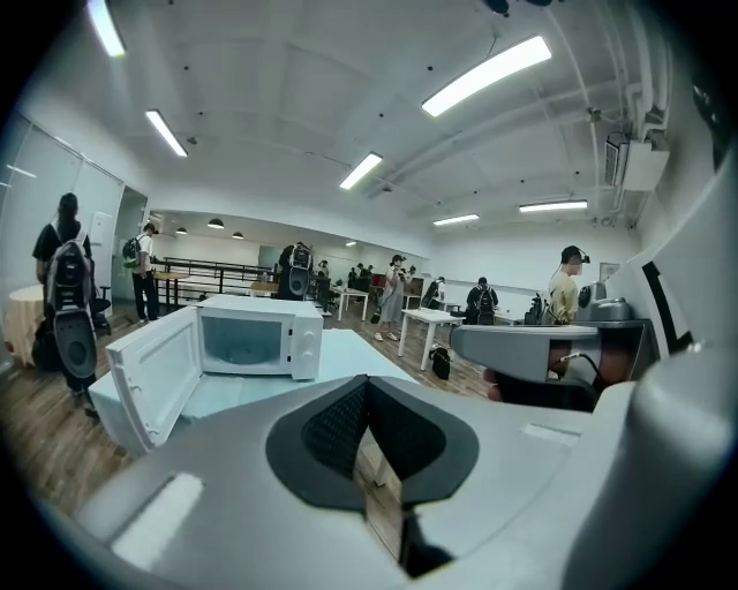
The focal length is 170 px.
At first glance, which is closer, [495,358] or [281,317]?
[495,358]

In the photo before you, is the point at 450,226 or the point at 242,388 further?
the point at 450,226

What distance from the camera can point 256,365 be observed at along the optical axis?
521mm

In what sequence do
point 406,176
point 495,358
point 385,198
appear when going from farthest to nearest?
point 385,198, point 406,176, point 495,358

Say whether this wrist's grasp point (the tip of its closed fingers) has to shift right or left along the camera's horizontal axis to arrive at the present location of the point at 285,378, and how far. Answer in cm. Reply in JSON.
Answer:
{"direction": "left", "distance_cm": 30.5}

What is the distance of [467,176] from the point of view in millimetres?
2667

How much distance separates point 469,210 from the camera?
12.388 ft

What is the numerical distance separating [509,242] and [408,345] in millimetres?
3555

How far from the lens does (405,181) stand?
3.260 m

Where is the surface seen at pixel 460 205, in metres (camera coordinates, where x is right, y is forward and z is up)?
(2.311, 3.714, 2.110)

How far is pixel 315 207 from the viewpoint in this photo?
3.734 meters

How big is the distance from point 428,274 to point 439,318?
3812mm

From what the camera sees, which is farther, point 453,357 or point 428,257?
point 428,257

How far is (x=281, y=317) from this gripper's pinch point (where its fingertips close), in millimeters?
511

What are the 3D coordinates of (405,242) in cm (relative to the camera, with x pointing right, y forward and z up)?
(115.8, 503.6, 146.4)

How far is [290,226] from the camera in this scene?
3.648m

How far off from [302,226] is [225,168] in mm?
2192

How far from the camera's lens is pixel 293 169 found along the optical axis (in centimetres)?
331.2

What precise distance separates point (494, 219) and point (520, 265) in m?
1.307

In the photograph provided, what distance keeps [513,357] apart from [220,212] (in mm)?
4439

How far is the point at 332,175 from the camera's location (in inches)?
142.32

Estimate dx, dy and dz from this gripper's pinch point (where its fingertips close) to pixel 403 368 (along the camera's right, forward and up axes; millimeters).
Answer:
(479, 2081, -986)

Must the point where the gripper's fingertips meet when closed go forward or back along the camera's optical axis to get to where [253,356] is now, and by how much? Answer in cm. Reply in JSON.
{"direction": "forward", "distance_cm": 46.5}

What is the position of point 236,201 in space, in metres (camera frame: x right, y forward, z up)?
(-2.723, 2.899, 1.897)

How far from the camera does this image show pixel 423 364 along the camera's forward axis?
7.071 ft

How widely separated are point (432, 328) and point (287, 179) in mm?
4163

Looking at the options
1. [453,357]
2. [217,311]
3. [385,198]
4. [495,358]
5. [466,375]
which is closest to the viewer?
[495,358]
